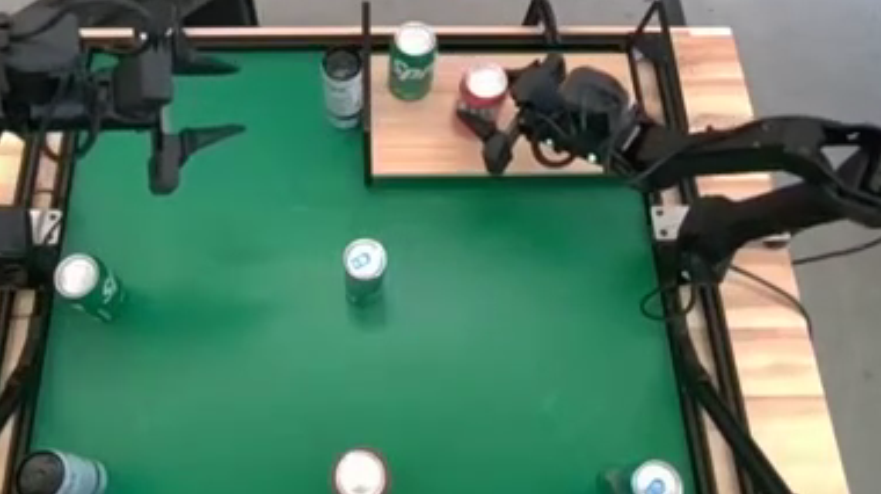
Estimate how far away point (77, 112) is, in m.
0.673
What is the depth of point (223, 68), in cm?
74.9
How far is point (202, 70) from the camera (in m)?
0.755
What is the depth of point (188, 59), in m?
0.727
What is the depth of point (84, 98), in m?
0.673
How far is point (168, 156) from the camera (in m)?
0.681
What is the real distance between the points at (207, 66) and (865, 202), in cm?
63.4
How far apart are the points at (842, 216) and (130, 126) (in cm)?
71.1
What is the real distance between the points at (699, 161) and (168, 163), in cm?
56.4
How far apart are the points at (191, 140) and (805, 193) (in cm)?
63.3
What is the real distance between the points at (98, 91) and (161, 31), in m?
0.085
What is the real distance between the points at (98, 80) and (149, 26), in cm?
7.3
